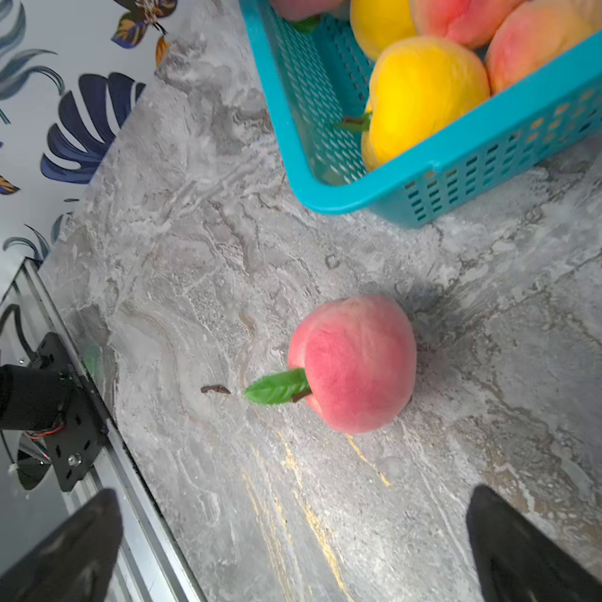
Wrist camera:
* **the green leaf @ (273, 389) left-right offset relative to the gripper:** Left: 1.5 cm
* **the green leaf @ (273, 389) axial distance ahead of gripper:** 9.5 cm
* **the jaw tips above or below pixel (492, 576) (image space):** Above
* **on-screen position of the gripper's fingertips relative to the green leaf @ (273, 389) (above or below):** Below
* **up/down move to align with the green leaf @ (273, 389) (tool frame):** Down: 3.8 cm
